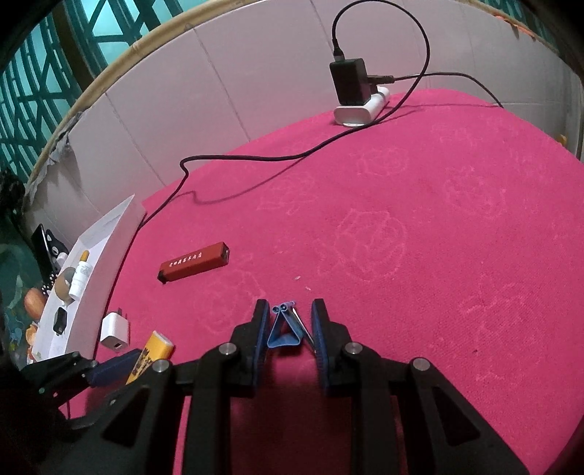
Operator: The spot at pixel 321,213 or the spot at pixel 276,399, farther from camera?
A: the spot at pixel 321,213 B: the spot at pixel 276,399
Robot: A
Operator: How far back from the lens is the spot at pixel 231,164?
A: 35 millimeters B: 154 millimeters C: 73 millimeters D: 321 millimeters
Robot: D
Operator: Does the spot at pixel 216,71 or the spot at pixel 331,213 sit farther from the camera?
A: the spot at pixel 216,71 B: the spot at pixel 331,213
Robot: A
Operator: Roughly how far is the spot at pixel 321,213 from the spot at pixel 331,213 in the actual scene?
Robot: 9 millimeters
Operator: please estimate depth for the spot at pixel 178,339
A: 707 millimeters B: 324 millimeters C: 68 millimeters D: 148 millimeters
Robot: D
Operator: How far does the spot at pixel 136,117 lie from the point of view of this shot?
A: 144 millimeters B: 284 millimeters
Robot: B
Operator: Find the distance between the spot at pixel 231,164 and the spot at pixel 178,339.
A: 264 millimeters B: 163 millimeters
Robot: A
